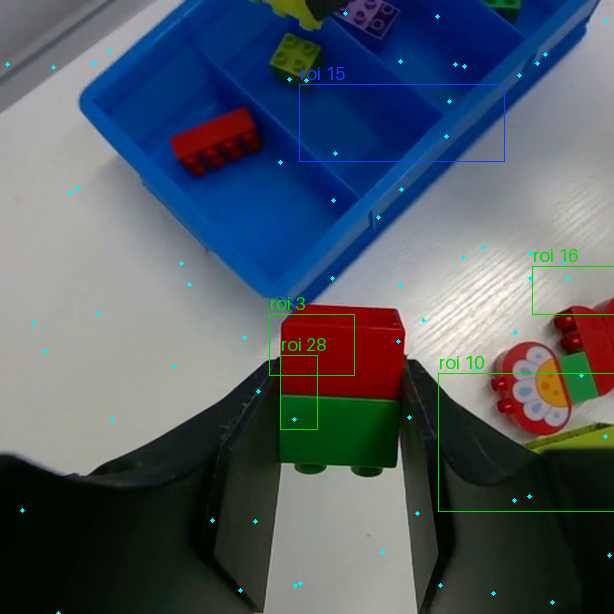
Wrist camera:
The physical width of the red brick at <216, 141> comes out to 34 mm.
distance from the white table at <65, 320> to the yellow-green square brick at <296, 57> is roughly 275 mm
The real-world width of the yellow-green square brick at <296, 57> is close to 35 mm.
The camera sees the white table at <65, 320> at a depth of 392 mm.
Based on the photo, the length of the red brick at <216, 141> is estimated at 64 mm.
